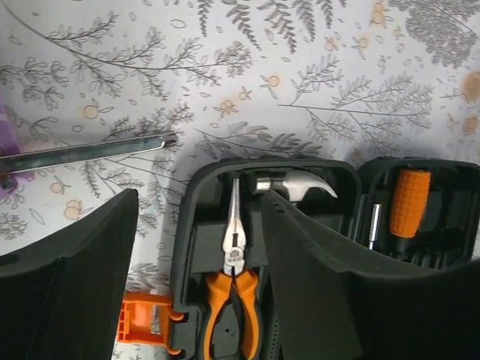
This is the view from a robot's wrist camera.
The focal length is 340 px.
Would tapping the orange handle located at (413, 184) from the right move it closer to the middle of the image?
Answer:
Yes
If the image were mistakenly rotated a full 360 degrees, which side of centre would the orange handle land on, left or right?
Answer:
Right
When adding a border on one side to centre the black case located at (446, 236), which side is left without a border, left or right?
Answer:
Left
